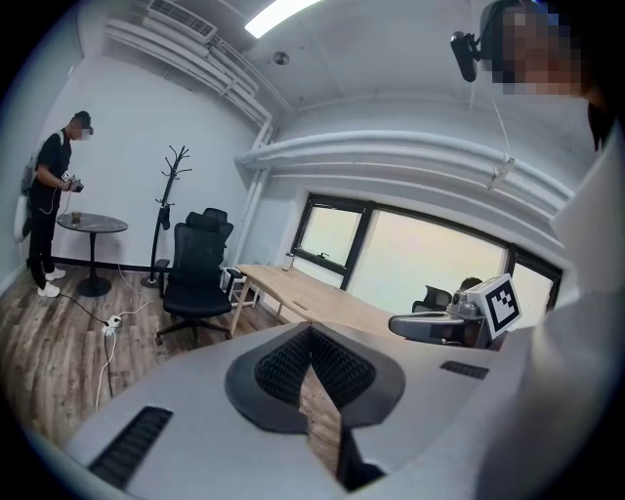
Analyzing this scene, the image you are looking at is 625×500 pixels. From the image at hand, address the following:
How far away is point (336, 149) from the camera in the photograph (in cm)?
126.1

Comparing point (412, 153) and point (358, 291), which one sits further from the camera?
point (358, 291)

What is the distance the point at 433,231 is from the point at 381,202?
0.66 meters

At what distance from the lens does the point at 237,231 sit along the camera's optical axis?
2.25 m

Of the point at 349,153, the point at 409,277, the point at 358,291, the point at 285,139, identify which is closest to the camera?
the point at 349,153

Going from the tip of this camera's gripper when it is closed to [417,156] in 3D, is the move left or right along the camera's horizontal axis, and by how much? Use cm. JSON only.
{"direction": "right", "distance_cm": 84.0}

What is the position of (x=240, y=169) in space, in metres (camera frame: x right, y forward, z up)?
(-1.137, 2.160, 1.357)

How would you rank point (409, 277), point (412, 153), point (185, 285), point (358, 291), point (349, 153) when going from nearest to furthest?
point (412, 153)
point (185, 285)
point (349, 153)
point (409, 277)
point (358, 291)

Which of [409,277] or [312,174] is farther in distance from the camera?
[312,174]

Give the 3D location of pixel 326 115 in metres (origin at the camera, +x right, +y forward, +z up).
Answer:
(0.260, 1.657, 1.924)

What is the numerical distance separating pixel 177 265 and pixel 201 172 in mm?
1443

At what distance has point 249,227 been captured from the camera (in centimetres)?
232.0

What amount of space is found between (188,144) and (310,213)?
200.0 centimetres

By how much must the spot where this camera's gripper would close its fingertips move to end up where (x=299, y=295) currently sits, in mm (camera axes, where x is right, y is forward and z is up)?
(-72, 888, -265)

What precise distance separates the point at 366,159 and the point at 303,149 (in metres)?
0.71

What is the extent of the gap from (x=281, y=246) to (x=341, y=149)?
1.39 m

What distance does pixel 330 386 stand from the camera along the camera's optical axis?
74 millimetres

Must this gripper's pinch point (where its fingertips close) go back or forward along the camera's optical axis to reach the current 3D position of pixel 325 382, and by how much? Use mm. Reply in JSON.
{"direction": "back", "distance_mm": 31}

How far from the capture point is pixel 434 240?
1269 mm

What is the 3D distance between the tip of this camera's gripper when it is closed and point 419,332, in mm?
146

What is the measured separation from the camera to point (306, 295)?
1038 millimetres

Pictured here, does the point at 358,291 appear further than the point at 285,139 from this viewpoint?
No

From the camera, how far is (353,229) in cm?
179.1

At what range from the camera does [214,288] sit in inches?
47.34

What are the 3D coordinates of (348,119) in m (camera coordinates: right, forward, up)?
(0.501, 1.461, 1.652)

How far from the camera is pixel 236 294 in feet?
6.43

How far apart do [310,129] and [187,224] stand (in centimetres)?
202.1
